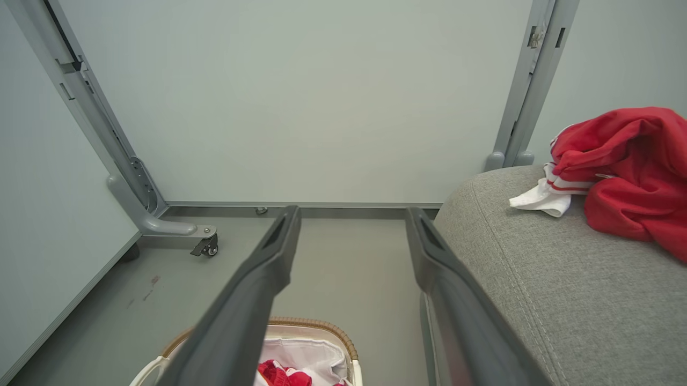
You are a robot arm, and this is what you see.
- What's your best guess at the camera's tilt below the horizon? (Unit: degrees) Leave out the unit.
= 36
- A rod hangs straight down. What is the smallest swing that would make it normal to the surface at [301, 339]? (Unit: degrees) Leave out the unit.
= 67
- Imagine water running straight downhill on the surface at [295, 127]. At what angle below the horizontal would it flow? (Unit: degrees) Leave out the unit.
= 89
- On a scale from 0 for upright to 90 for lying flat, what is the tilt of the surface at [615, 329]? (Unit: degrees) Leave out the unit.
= 74
